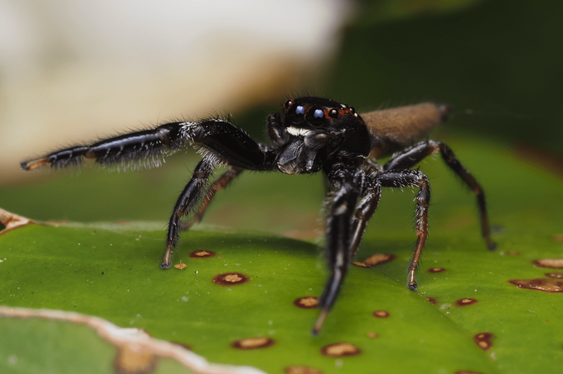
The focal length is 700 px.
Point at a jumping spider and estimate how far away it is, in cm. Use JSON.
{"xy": [302, 154], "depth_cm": 2.0}
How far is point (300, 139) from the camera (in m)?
0.020
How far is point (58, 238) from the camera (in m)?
0.018
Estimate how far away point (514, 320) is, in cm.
1.5
